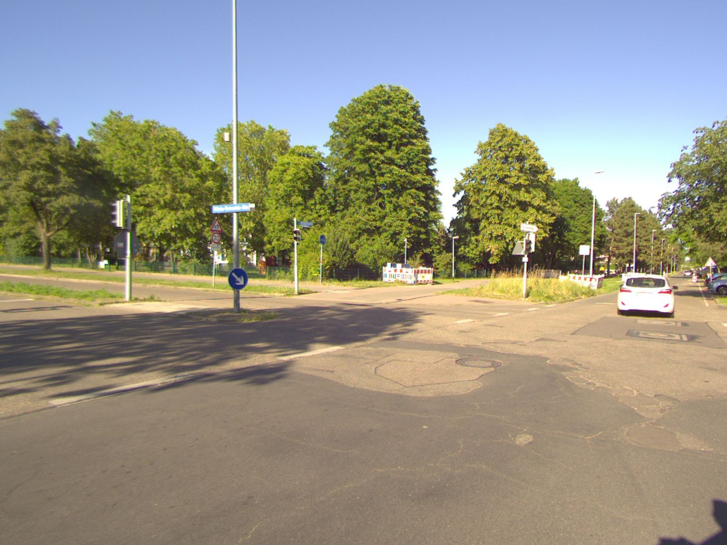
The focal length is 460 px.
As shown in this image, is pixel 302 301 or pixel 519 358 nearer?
pixel 519 358

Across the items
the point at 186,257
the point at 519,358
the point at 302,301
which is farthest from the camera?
the point at 186,257

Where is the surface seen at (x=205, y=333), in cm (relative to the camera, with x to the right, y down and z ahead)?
(-294, 111, 866)

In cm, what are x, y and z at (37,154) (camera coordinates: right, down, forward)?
(-2233, -778, 3267)

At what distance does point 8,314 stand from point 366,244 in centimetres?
2639

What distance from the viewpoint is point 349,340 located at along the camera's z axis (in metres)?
8.58

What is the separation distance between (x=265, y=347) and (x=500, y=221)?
4958cm

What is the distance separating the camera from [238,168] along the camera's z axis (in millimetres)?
57609

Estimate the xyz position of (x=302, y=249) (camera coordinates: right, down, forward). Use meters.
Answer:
(-3.82, -1.38, 29.32)

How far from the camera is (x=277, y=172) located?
4269 centimetres

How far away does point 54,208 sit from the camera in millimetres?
41085

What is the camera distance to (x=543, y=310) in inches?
594

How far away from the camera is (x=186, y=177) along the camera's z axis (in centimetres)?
3580

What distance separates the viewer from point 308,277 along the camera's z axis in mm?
28510

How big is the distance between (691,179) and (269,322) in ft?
91.8

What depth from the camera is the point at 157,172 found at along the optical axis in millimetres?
37030

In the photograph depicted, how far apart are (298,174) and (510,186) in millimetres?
27561

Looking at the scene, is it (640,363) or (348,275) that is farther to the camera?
(348,275)

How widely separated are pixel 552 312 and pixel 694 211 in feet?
56.5

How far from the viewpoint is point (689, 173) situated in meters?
24.3

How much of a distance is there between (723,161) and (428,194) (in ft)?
77.8

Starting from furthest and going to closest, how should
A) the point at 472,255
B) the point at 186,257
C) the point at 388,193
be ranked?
the point at 472,255, the point at 388,193, the point at 186,257

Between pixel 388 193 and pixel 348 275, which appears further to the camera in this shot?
pixel 388 193
